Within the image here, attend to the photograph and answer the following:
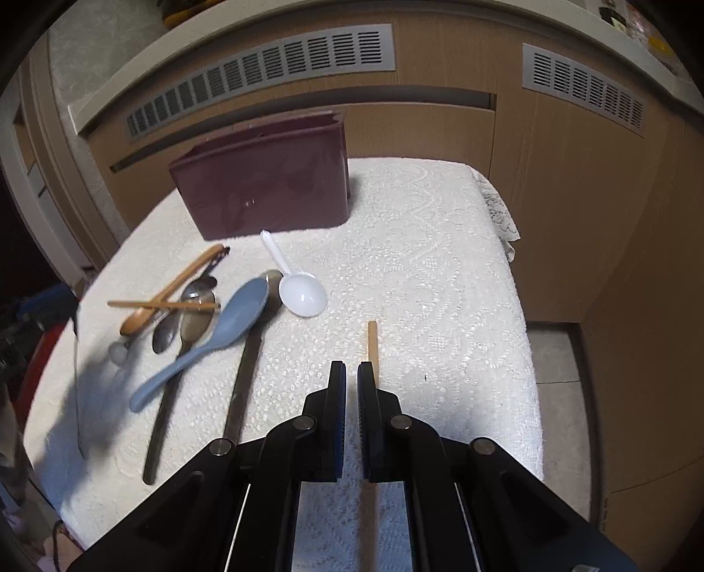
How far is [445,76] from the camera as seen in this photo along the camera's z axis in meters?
0.270

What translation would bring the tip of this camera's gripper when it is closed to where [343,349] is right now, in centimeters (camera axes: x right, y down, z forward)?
(-0.5, -0.3, 4.7)

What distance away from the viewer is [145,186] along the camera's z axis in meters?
0.488

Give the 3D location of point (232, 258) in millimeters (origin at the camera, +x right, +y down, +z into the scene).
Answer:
(-119, -40, 256)

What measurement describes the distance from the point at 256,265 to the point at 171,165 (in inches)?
5.78

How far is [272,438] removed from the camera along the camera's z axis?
7.1cm

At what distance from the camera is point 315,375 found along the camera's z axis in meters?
0.165

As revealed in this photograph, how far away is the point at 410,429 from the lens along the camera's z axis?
76mm

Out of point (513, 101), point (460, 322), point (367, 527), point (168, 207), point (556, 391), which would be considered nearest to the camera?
point (367, 527)

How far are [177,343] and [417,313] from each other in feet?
0.637

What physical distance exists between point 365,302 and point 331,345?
0.042 meters

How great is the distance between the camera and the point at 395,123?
1.136 feet

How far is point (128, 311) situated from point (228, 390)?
7.17 inches

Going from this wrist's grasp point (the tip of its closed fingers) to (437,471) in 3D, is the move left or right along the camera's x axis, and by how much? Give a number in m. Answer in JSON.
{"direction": "right", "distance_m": 0.021}

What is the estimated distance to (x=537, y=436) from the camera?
0.120 metres

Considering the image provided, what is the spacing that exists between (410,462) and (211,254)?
0.269 m

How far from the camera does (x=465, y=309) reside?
0.605 ft

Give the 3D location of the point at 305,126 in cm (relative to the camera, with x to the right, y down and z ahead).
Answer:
(-4.8, -18.3, 24.6)

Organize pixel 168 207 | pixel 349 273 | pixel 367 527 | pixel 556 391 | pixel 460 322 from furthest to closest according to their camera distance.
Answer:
pixel 556 391 → pixel 168 207 → pixel 349 273 → pixel 460 322 → pixel 367 527

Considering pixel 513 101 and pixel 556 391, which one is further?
pixel 556 391

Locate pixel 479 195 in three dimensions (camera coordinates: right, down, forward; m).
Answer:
(0.159, -0.126, 0.289)

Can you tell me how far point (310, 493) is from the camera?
11.6 cm

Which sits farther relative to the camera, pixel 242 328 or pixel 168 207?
pixel 168 207

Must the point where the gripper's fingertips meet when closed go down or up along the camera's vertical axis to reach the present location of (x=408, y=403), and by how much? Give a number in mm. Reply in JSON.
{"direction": "down", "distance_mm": 24}

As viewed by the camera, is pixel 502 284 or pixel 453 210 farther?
pixel 453 210

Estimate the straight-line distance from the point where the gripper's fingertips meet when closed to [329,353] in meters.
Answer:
0.047

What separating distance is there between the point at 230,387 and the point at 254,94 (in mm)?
431
